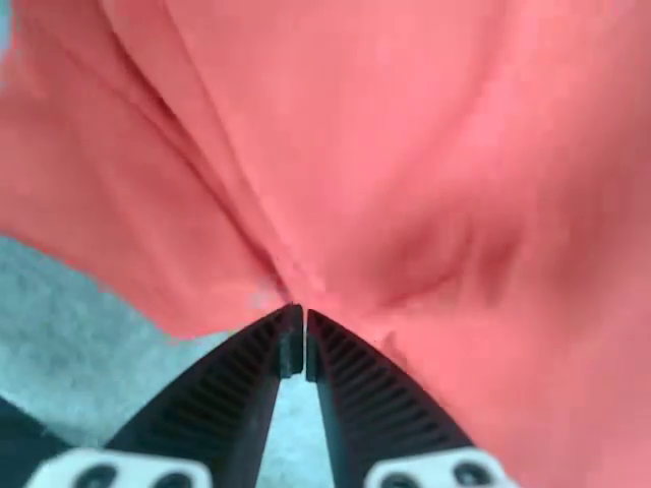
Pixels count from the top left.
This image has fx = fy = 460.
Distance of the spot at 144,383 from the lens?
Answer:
The camera is 0.207 m from the spot at 144,383.
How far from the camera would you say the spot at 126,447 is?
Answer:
Maybe 0.077 m.
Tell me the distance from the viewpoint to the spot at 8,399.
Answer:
Roughly 0.221 m.
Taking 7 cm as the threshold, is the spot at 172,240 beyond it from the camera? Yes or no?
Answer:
yes
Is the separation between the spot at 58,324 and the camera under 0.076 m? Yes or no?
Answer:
no
